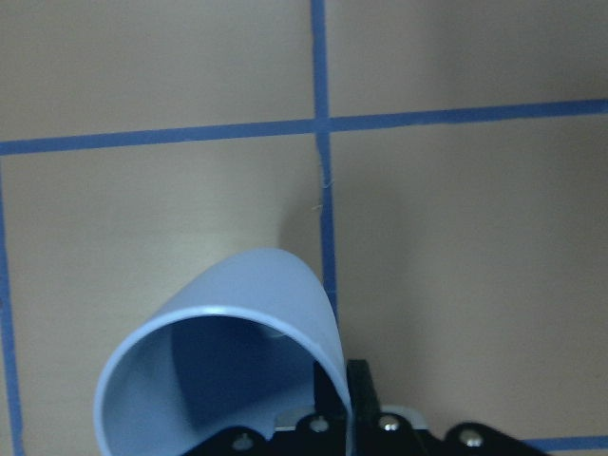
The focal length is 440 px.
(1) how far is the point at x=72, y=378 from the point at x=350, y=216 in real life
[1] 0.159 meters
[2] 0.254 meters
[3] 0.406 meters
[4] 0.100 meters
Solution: [2]
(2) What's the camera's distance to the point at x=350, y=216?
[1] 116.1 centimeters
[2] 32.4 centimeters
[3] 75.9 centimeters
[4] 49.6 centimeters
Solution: [2]
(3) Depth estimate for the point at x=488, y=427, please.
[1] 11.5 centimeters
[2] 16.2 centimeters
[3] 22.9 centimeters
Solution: [1]
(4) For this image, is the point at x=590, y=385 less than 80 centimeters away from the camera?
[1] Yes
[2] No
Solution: [1]
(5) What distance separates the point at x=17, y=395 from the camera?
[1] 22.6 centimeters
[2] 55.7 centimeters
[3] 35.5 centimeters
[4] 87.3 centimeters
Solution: [3]
